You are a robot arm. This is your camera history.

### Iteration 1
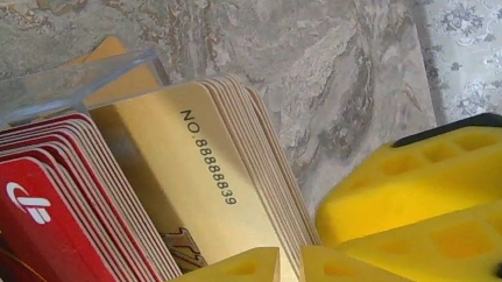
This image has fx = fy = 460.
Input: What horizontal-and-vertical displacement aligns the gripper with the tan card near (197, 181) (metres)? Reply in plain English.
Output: 0.021 meters to the left and 0.011 meters up, then it's aligned.

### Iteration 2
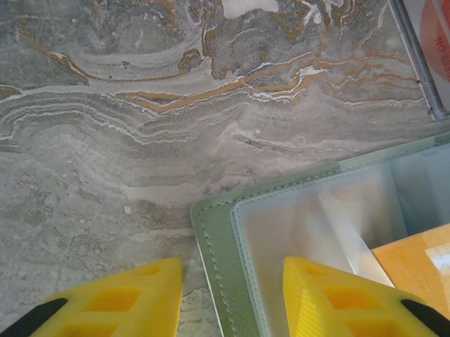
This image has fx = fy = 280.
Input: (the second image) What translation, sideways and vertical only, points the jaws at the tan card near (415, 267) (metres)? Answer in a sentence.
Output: Shift 0.061 meters to the right and 0.003 meters up.
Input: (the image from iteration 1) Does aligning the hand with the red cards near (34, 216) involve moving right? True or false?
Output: false
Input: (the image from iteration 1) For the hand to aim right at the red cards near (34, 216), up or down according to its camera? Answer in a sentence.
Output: Nudge it up.
